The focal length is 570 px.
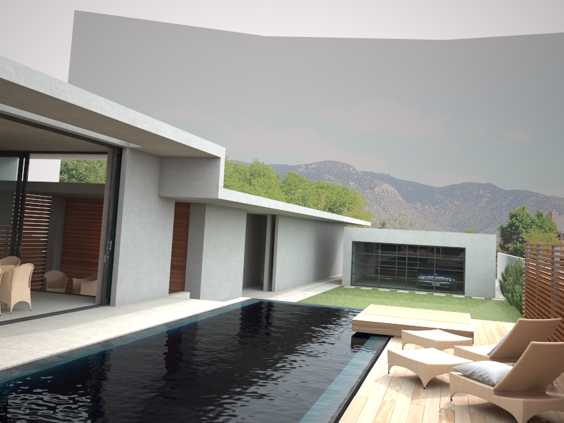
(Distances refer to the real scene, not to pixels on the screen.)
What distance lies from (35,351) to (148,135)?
13.9ft

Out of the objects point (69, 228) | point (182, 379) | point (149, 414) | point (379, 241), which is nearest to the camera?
point (149, 414)

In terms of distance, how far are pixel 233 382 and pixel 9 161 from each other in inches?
384

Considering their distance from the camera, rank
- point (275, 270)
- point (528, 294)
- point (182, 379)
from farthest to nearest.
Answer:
point (275, 270) → point (528, 294) → point (182, 379)

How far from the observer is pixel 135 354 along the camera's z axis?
758 centimetres

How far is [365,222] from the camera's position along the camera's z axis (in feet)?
113

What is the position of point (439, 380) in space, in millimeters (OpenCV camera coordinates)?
(1916, 2050, 7195)

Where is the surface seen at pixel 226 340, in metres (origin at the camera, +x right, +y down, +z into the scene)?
(-0.86, 1.97, 8.92)

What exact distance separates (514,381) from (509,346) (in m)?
1.64

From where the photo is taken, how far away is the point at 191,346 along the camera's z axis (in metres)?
8.28

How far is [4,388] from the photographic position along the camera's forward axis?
5761mm

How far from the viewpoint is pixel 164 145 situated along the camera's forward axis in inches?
441

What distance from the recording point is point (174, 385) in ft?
20.5

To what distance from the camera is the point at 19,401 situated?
5.37 meters

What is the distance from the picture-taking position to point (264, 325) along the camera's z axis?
415 inches

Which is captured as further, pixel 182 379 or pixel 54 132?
pixel 54 132

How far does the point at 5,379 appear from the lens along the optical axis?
607cm

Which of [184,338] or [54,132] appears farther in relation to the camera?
[54,132]

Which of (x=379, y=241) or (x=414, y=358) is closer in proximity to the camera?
(x=414, y=358)

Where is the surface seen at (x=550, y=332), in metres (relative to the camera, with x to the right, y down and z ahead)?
(3.32, 1.49, 7.33)

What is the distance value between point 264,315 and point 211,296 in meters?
4.97

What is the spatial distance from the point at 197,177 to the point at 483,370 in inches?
324

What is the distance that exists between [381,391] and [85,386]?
3.18 m
